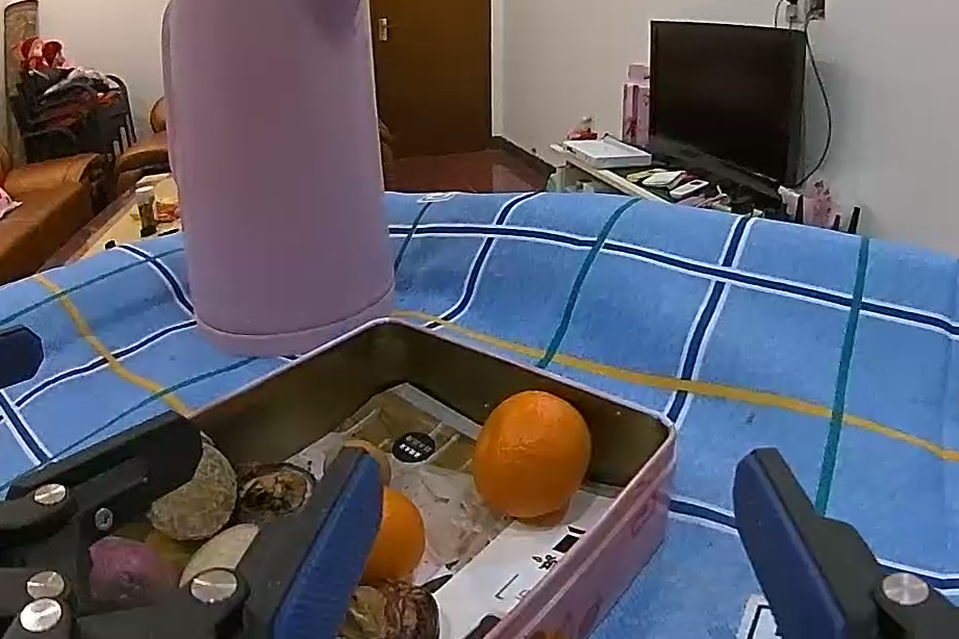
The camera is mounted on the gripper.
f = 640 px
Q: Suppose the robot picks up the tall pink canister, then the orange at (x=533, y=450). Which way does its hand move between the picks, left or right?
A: Right
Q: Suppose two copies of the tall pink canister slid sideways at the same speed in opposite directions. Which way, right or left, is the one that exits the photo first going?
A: Left
